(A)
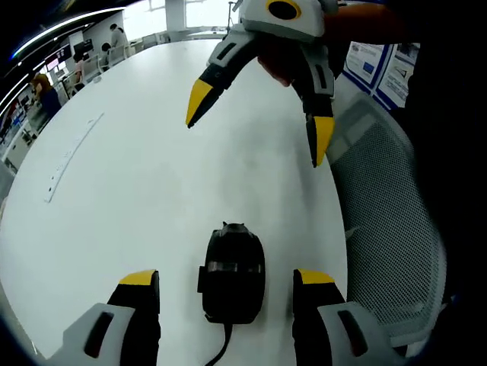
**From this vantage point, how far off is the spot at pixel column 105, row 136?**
about 27.4cm

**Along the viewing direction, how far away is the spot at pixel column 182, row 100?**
about 33.8cm

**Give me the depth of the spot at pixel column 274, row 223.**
about 20.5cm

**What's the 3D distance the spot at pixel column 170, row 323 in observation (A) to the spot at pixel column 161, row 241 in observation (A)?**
about 10.7cm

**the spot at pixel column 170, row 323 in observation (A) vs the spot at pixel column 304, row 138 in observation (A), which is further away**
the spot at pixel column 304, row 138 in observation (A)

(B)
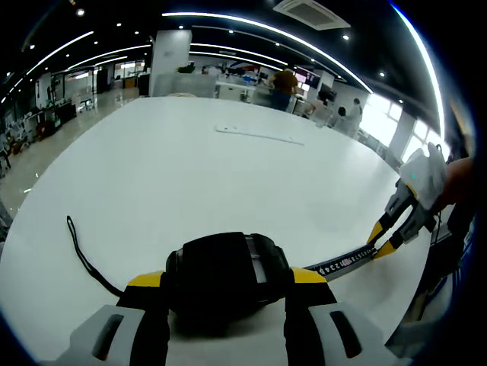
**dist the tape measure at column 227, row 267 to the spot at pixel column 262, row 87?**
about 369.0cm

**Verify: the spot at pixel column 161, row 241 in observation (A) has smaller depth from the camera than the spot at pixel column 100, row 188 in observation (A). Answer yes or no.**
yes

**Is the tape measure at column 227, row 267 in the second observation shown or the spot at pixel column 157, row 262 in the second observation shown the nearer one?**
the tape measure at column 227, row 267 in the second observation shown

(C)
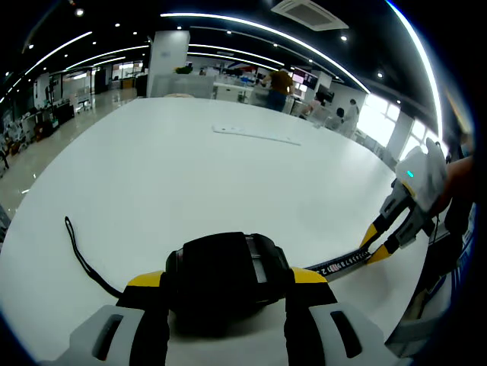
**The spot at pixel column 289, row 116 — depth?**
about 90.1cm

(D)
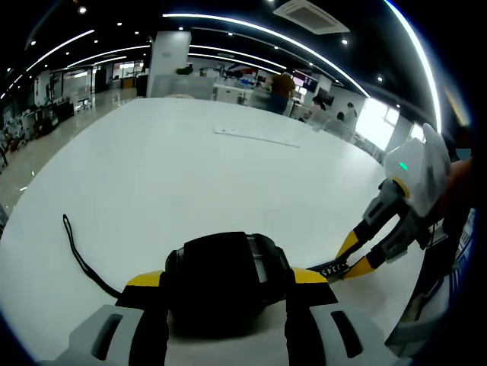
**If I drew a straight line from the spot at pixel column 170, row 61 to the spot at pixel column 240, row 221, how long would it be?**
about 613.2cm

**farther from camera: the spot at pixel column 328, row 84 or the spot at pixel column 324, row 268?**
the spot at pixel column 328, row 84

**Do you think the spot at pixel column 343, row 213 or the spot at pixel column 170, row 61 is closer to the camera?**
the spot at pixel column 343, row 213

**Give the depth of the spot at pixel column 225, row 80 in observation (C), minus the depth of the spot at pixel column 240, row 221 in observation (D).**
411.4cm

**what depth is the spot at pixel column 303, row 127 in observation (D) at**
about 83.5cm

